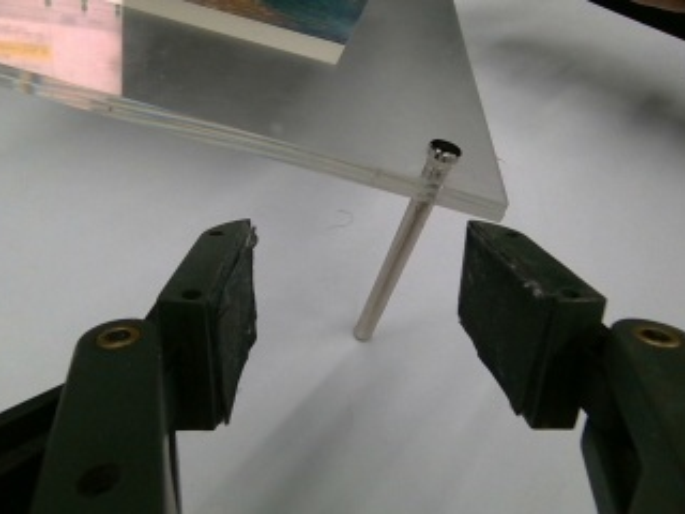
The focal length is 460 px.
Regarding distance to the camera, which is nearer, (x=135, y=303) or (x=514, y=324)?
(x=514, y=324)

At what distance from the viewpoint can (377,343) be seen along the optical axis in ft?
0.500

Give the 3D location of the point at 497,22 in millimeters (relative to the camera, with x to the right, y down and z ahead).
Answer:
(119, -181, 359)

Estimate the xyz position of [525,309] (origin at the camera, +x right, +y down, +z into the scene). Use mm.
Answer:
(31, 9, 79)

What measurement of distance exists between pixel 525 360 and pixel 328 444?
69 millimetres

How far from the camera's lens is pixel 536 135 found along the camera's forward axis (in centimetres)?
26.0

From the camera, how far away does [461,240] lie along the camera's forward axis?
0.192 m

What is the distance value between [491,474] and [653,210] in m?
0.177

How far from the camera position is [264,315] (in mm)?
150

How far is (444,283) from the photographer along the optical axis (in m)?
0.175

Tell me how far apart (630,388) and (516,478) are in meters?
0.086

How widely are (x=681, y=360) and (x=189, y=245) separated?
141 mm

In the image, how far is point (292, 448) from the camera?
0.125m

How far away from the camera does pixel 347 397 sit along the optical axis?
138 mm

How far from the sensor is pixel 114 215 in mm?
163

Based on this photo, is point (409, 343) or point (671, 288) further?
point (671, 288)

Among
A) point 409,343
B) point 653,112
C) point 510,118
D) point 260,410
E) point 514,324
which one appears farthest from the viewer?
point 653,112

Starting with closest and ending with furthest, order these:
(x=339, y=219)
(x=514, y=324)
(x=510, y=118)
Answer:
(x=514, y=324), (x=339, y=219), (x=510, y=118)

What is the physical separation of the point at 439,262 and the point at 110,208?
12.5 cm

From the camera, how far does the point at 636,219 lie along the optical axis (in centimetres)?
23.0

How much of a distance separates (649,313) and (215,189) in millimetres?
181

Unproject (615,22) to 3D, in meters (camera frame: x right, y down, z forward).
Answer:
(0.244, -0.210, 0.421)
